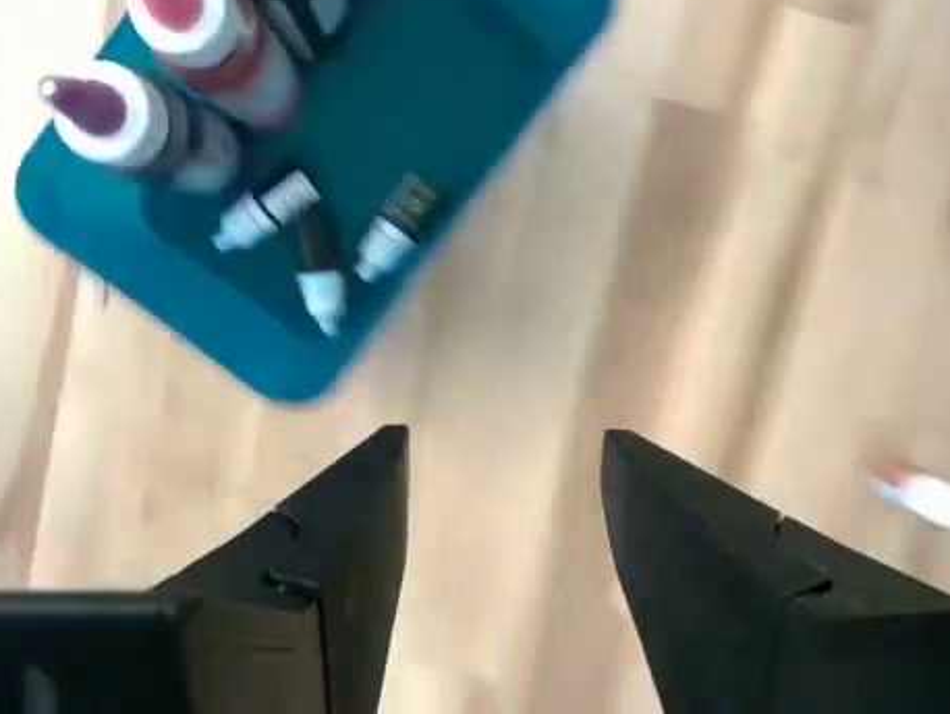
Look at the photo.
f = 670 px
How far should I advance the hand so its fingertips are level with the bottle near (x=206, y=32)? Answer: 117 mm
Is the bottle near (x=206, y=32) right of the gripper or left of it? Answer: left
As viewed from the wrist camera, by how much is the bottle near (x=206, y=32) above or below the gripper's line? Answer: up 75 mm
